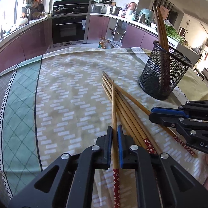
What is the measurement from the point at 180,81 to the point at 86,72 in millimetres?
292

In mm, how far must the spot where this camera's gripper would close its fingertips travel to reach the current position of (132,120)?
29

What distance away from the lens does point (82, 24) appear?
1.574m

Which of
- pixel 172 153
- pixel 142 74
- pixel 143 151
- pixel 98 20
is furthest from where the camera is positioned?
pixel 98 20

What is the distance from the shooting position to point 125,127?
0.429 feet

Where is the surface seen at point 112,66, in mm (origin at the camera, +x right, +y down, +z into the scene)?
(19, -89, 222)

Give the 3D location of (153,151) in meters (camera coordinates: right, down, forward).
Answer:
(0.064, 0.064, 0.107)

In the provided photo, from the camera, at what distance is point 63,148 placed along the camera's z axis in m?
0.106

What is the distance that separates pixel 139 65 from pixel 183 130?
0.711ft

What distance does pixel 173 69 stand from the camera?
12.2 cm

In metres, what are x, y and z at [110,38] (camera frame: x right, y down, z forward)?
(0.100, -1.254, 1.586)

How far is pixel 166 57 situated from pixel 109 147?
0.148 meters

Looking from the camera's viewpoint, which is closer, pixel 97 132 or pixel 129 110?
pixel 97 132

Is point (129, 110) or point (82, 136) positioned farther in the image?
point (129, 110)

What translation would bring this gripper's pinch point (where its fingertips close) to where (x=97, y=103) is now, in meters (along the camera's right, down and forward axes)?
(-0.022, -0.035, 0.025)

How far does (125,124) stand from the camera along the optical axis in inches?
5.22

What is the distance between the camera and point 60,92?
157 mm

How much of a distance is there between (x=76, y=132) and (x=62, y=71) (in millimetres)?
135

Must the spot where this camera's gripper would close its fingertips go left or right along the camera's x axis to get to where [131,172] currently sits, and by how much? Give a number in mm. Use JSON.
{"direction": "right", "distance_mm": 20}

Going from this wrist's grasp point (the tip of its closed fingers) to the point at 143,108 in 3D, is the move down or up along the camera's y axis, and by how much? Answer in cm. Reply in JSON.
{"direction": "up", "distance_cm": 2.6}

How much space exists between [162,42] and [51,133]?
245mm

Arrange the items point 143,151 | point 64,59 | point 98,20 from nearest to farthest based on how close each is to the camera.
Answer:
point 143,151
point 64,59
point 98,20

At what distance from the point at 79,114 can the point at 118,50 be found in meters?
0.253

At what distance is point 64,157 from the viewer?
2.55 inches

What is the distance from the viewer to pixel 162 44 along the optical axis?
14.0 cm

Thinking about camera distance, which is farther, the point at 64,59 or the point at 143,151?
the point at 64,59

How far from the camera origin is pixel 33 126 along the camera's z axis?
115mm
